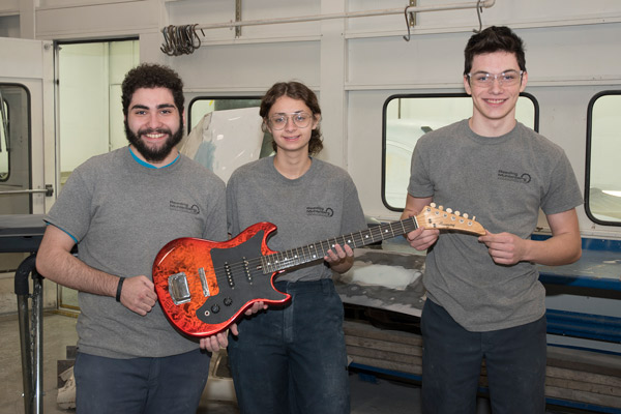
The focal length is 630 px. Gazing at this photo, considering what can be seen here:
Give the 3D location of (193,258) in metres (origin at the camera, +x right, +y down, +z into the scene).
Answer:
(-0.44, 0.19, 2.35)

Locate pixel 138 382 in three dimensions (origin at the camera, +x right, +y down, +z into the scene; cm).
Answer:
(-61, 62, 221)

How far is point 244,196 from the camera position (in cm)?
257

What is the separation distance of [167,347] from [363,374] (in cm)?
309

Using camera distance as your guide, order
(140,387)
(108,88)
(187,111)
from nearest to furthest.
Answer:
(140,387) < (187,111) < (108,88)

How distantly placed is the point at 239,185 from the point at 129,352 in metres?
0.80

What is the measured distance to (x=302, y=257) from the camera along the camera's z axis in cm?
246

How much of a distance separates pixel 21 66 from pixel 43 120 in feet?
1.89

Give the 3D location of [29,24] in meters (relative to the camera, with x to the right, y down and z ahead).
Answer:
(-3.06, -1.99, 6.81)

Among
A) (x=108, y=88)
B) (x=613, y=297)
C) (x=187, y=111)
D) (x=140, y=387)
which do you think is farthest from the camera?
(x=108, y=88)

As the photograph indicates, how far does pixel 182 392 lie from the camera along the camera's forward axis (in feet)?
7.53

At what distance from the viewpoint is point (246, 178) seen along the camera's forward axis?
102 inches

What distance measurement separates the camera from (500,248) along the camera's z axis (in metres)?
2.17

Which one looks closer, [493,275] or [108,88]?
[493,275]

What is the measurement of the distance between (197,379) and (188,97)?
432 centimetres

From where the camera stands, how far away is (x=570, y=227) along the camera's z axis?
2.35 m

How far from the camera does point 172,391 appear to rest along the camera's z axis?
2.28 metres

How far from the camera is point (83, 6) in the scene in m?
6.51

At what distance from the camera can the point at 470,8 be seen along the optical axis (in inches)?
186

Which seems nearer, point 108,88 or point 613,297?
point 613,297

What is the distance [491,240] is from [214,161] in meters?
2.90

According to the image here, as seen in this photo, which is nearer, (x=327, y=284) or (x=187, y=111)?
(x=327, y=284)

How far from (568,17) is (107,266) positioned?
369 cm
